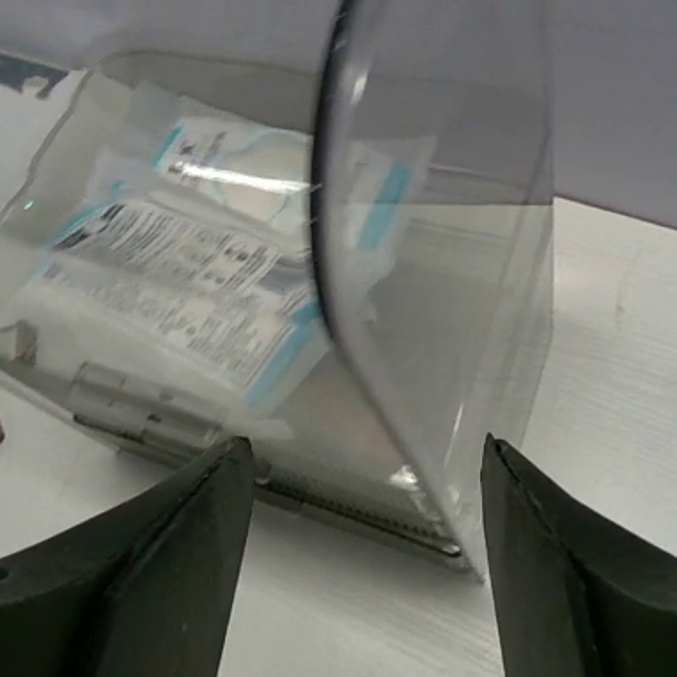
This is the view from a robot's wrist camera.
Operator: Estimate how much forward motion is left before the fingertips draw even with the white-blue packet seen at (183, 249).
Robot: Approx. 134 millimeters.
Operator: Where does the white-blue packet seen at (183, 249) sit, left or right, with respect to the gripper?
Robot: Left.
